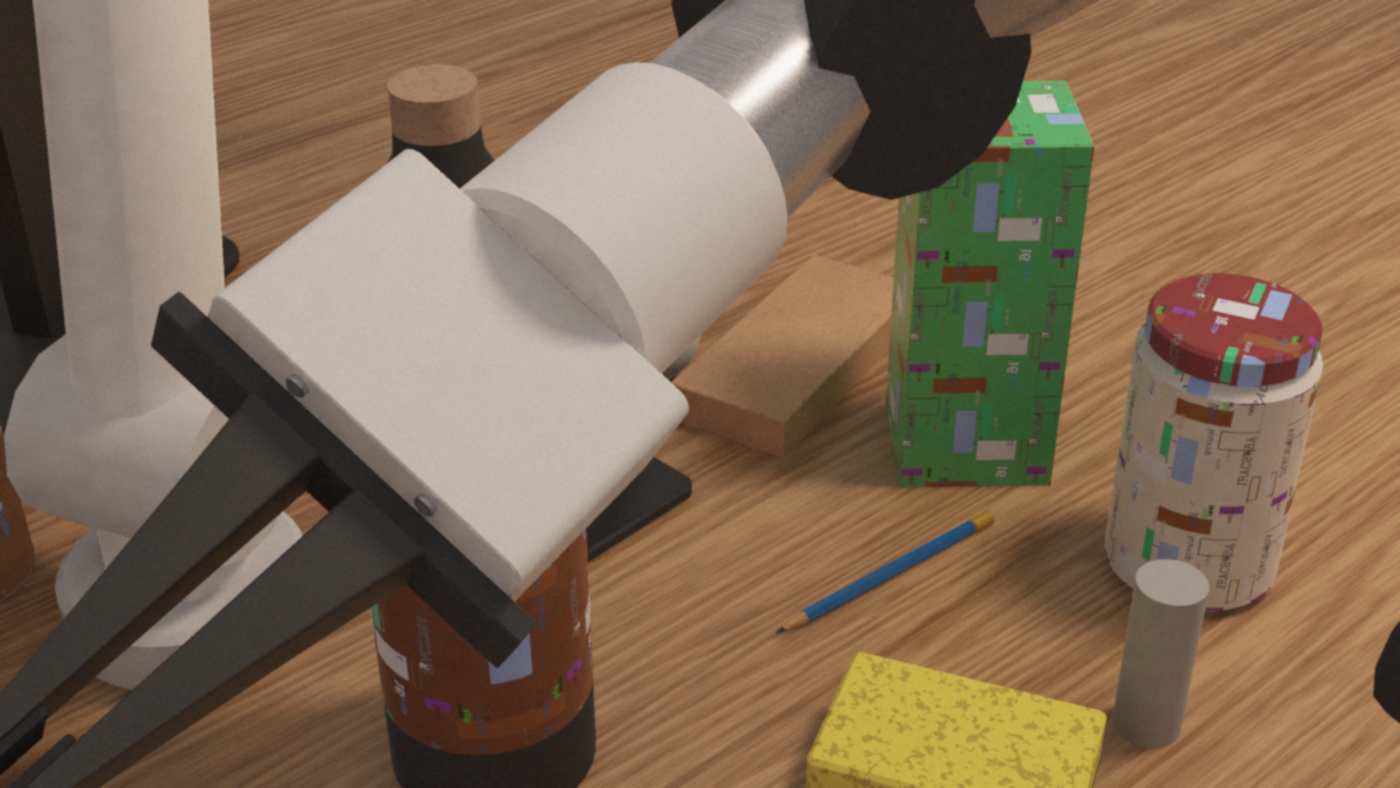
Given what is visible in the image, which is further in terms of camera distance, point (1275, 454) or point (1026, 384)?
point (1026, 384)

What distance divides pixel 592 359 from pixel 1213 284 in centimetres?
52.4

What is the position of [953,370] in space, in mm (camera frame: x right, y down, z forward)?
(125, -12, 904)

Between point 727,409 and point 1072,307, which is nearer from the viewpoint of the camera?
point 1072,307

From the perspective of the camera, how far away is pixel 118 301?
2.441 feet

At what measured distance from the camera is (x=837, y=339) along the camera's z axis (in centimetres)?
101.7

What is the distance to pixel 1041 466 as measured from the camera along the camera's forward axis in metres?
0.938

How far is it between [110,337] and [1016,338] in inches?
16.53

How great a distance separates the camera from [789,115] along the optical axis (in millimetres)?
421

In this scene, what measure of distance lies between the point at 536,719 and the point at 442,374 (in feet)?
1.292

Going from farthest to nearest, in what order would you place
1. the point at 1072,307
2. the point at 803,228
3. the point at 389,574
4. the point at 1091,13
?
1. the point at 1091,13
2. the point at 803,228
3. the point at 1072,307
4. the point at 389,574

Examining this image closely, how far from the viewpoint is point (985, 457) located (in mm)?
934

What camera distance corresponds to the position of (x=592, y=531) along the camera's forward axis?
90.3 centimetres

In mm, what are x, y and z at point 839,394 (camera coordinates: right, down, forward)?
(76, 0, 1006)

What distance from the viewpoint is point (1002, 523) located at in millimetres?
920

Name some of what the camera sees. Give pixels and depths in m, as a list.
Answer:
- jar (1215, 432): 0.801 m

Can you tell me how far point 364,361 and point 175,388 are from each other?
436 mm

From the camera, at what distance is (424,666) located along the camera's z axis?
712 mm
